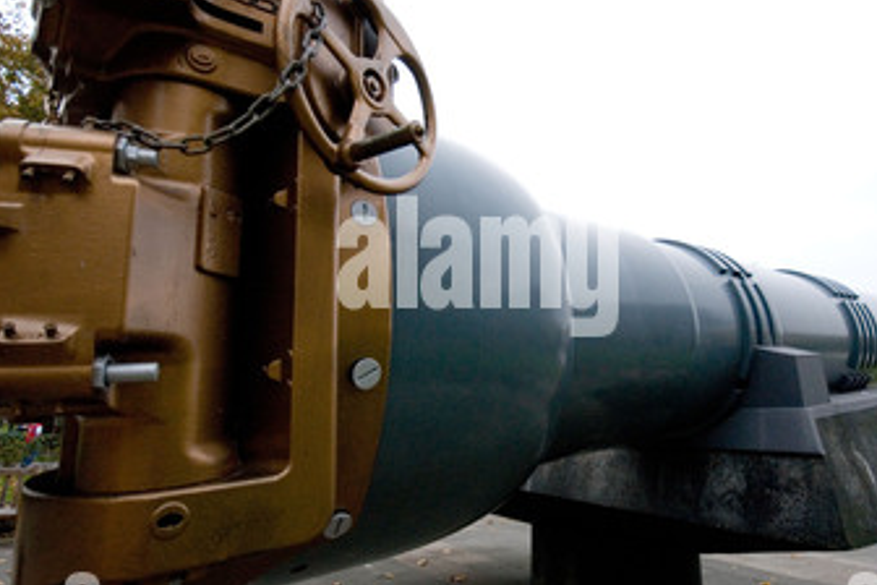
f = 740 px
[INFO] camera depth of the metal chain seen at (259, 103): 4.2 ft.
